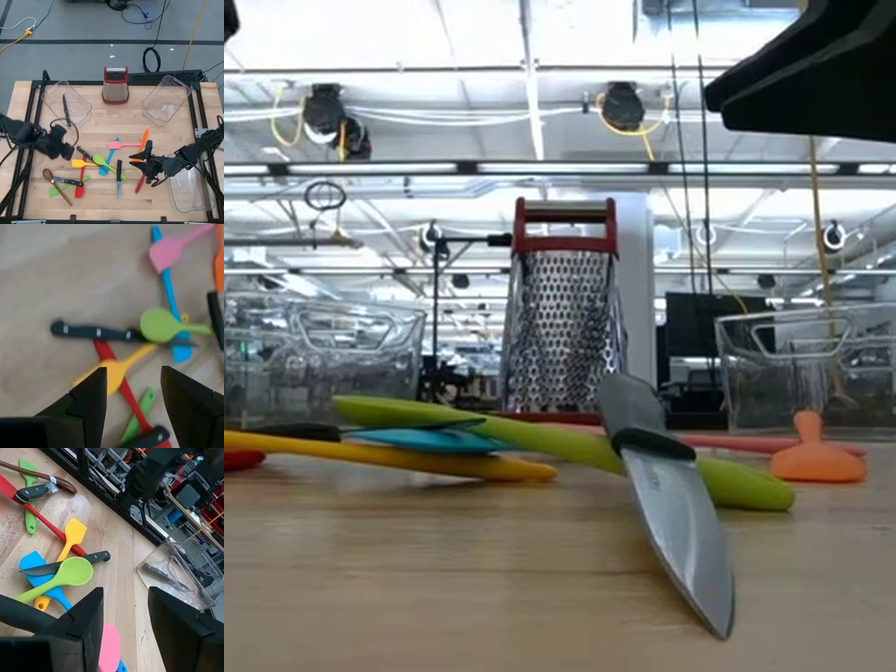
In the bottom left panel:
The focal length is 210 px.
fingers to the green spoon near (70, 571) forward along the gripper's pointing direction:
6.5 inches
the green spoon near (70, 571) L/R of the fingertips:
left
